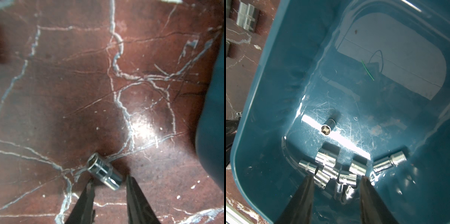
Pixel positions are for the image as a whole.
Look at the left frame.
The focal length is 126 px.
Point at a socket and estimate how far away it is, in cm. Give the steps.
Pixel: (103, 173)
Edge pixels: (89, 158), (120, 186)
Size in the image = √((120 − 89)² + (186 − 158)²) = 42 px
Real size ≈ 3.1 cm
Distance = focal length × real size ÷ size in the image = 126 × 3.1 ÷ 42 = 9.3 cm
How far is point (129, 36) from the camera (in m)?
0.067
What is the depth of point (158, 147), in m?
0.092
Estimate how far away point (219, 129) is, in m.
0.063
